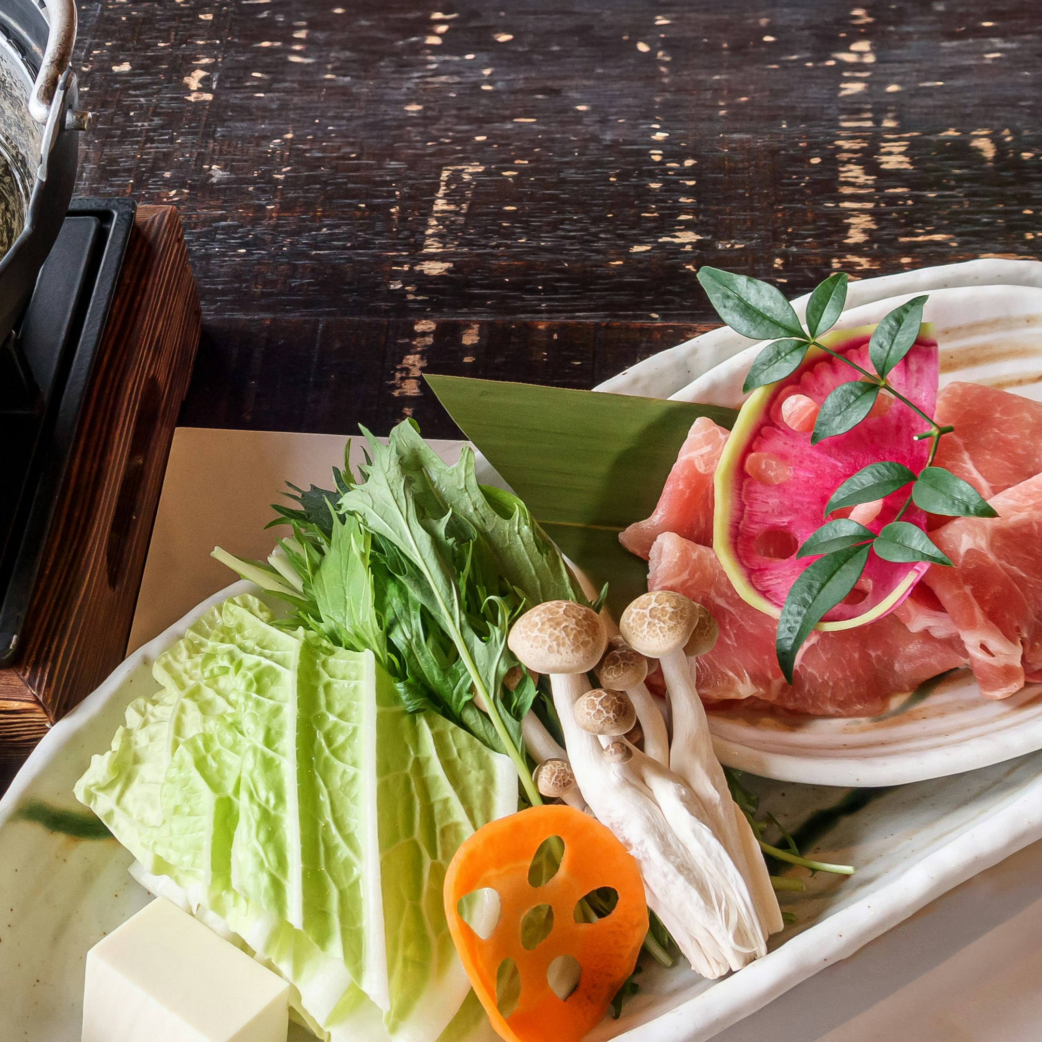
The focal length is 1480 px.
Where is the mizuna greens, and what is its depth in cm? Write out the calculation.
Position in the image: (423, 582)
Edges: (334, 472), (541, 802)
Span in pixels = √((541 − 334)² + (802 − 472)²) = 390 px
Physical span ≈ 10.2 cm
Distance = focal length × physical span / span in pixels = 1480 × 10.2 / 390 = 38.7 cm
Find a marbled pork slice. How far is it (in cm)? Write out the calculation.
Position in the image: (819, 659)
Edges: (649, 584), (956, 666)
Span in pixels = √((956 − 649)² + (666 − 584)²) = 318 px
Physical span ≈ 8.2 cm
Distance = focal length × physical span / span in pixels = 1480 × 8.2 / 318 = 38.2 cm
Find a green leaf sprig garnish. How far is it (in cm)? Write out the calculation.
Position in the image: (836, 419)
Edges: (810, 294), (858, 579)
Span in pixels = √((858 − 810)² + (579 − 294)²) = 289 px
Physical span ≈ 6.9 cm
Distance = focal length × physical span / span in pixels = 1480 × 6.9 / 289 = 35.3 cm
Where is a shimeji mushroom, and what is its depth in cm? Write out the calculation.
Position in the image: (693, 734)
Edges: (652, 594), (767, 931)
Span in pixels = √((767 − 652)² + (931 − 594)²) = 356 px
Physical span ≈ 8.4 cm
Distance = focal length × physical span / span in pixels = 1480 × 8.4 / 356 = 34.9 cm
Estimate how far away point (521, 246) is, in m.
0.555
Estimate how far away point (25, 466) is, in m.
0.413
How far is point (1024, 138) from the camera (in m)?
0.560
